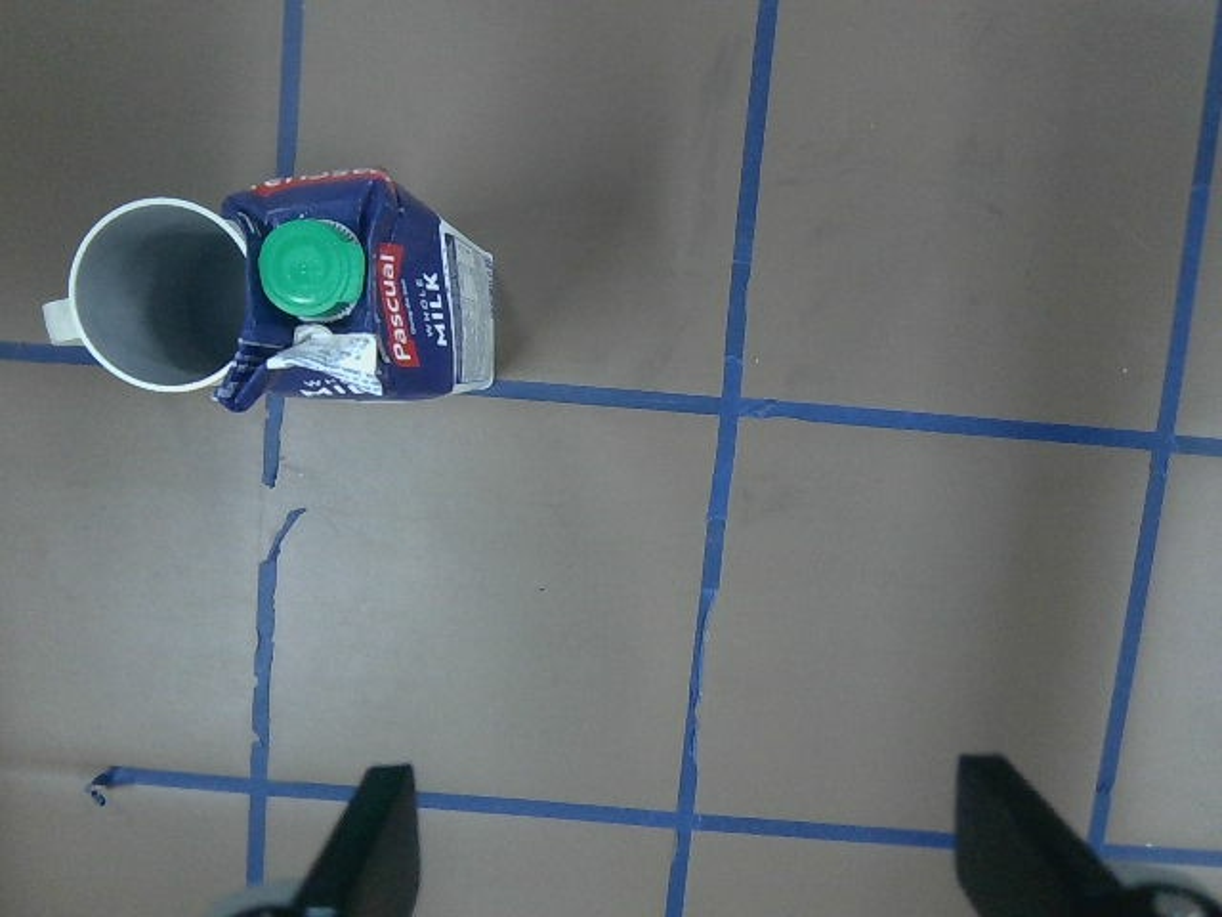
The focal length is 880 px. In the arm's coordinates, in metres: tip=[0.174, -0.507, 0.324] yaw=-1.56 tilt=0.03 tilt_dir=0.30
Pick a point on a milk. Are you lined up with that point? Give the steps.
Milk: at (354, 308)
Going straight down, the gripper lands at: (645, 527)
Gap right in the picture: about -0.095 m
Gap up in the picture: about 0.101 m
Picture right, in the arm's axes = (cos(yaw), sin(yaw)) = (cos(-1.56), sin(-1.56)) = (0.011, -1.000)
Picture up, in the arm's axes = (-sin(yaw), cos(yaw)) = (1.000, 0.011)
Move = gap right * picture right + gap up * picture up = -0.095 * (0.011, -1.000) + 0.101 * (1.000, 0.011) = (0.100, 0.096) m
New position = tip + move = (0.174, -0.507) + (0.100, 0.096) = (0.274, -0.411) m
Length of the move = sqrt(0.100^2 + 0.096^2) = 0.139 m
Lined up (within 0.02 m)? 0.139 >= 0.02, so no
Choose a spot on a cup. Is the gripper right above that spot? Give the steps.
Cup: at (147, 295)
Going straight down, the gripper lands at: (645, 527)
Gap right in the picture: about -0.238 m
Gap up in the picture: about 0.125 m
Picture right, in the arm's axes = (cos(yaw), sin(yaw)) = (cos(-1.56), sin(-1.56)) = (0.011, -1.000)
Picture up, in the arm's axes = (-sin(yaw), cos(yaw)) = (1.000, 0.011)
Move = gap right * picture right + gap up * picture up = -0.238 * (0.011, -1.000) + 0.125 * (1.000, 0.011) = (0.122, 0.239) m
New position = tip + move = (0.174, -0.507) + (0.122, 0.239) = (0.296, -0.268) m
Length of the move = sqrt(0.122^2 + 0.239^2) = 0.268 m
Lined up (within 0.02 m)? 0.268 >= 0.02, so no
